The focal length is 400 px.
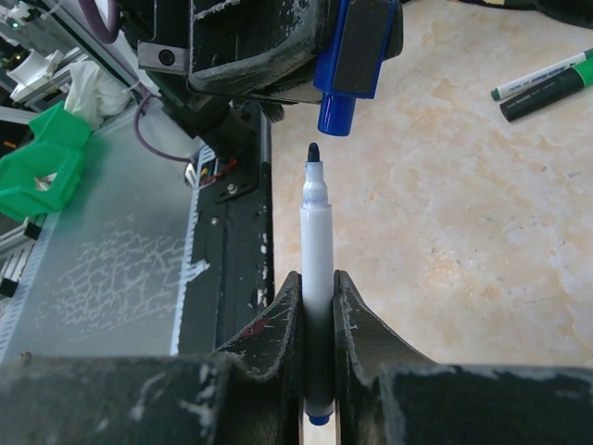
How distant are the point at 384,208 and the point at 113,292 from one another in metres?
0.399

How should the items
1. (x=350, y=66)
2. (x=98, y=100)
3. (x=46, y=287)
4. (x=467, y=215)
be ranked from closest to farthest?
(x=350, y=66)
(x=467, y=215)
(x=46, y=287)
(x=98, y=100)

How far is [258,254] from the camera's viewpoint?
1.569 feet

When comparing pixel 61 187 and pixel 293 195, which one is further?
pixel 61 187

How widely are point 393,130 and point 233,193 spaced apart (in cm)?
22.7

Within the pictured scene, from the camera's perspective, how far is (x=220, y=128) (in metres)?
0.553

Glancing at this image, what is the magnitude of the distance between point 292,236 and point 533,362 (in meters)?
0.275

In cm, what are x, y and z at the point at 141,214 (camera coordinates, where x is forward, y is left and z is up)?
(65.3, 24.2, 1.2)

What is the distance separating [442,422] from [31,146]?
0.986m

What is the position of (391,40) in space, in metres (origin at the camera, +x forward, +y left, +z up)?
(0.097, -0.023, 0.045)

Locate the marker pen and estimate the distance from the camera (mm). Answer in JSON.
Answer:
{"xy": [316, 233], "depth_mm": 107}

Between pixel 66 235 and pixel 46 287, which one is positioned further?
pixel 66 235

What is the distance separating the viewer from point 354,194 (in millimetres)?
452

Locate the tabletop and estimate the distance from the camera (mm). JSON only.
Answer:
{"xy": [515, 241], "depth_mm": 327}

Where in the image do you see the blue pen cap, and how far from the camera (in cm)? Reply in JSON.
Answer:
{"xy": [336, 116], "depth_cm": 10.3}

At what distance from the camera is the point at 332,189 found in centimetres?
47.5

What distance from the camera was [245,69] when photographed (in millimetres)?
125

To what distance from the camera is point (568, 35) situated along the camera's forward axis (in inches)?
16.06

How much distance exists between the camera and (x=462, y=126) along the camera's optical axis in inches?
16.52

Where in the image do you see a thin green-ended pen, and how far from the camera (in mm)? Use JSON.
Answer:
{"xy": [548, 70], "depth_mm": 386}

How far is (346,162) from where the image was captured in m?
0.485
